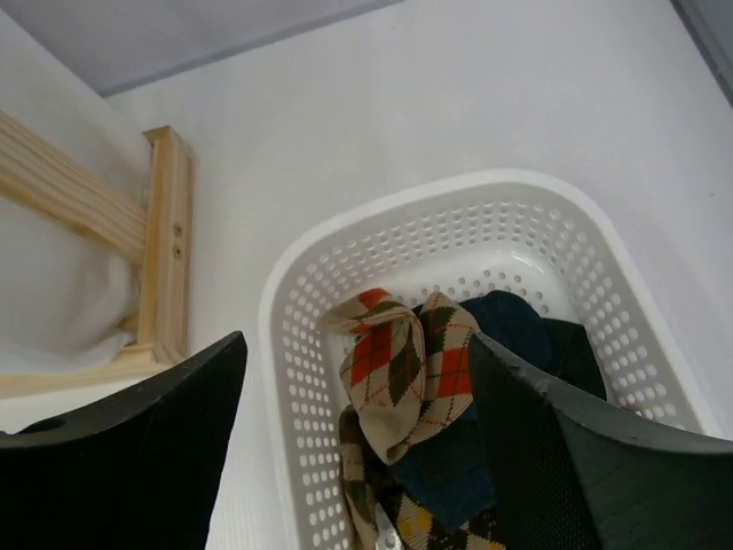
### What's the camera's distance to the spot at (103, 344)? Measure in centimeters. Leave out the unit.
35.6

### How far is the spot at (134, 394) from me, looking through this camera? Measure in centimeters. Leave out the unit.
9.4

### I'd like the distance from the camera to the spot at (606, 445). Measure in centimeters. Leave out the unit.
6.6

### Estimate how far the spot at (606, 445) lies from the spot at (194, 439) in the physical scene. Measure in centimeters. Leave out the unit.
8.5

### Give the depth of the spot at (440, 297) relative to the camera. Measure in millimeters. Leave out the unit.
322

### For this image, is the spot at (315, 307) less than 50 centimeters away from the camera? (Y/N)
Y

